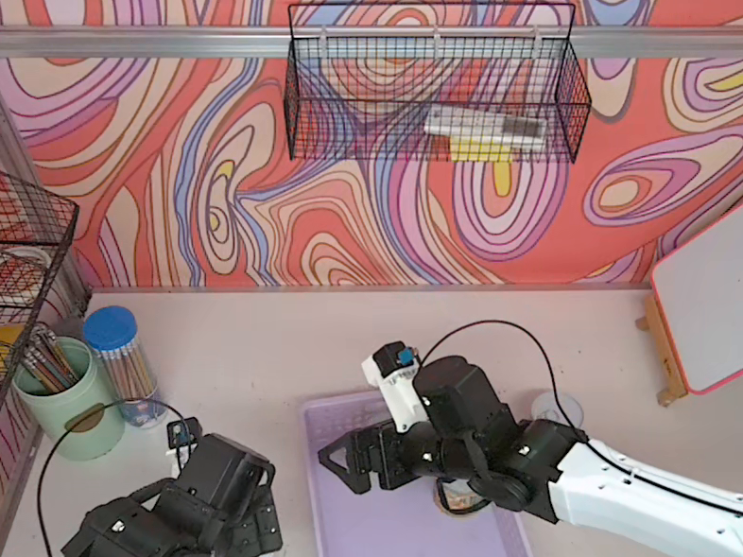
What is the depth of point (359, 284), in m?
1.258
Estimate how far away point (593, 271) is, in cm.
125.2
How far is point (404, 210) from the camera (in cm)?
114.6
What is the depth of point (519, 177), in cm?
110.3
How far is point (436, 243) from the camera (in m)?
1.207
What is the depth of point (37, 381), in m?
0.939
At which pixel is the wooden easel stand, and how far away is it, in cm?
(677, 386), 103.5 cm
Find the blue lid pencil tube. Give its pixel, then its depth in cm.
(111, 330), 90.8 cm
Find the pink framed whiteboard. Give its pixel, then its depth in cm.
(733, 297), 110.3 cm
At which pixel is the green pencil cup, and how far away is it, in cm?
(60, 384), 93.9 cm
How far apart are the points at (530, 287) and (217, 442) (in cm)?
79.9
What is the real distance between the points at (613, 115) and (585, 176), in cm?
11.0
